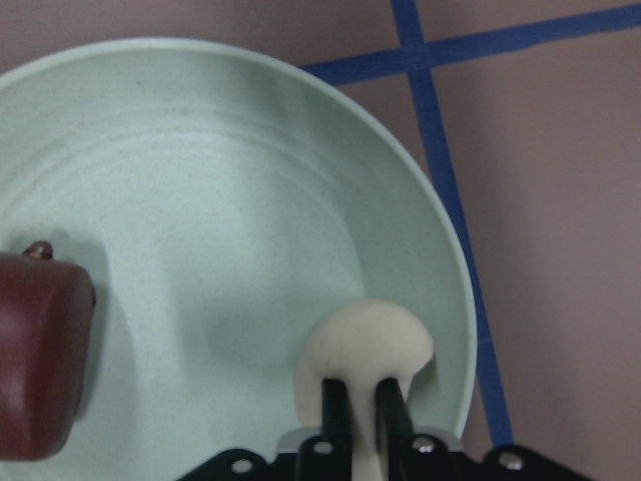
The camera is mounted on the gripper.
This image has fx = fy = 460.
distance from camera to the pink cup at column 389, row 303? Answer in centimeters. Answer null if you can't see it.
null
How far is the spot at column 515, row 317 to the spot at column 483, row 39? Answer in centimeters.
roughly 11.4 centimetres
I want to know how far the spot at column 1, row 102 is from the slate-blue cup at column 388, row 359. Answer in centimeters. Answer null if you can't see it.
null
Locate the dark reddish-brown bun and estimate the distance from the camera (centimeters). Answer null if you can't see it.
column 39, row 351, 13.0 centimetres
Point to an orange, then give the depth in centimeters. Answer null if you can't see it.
null
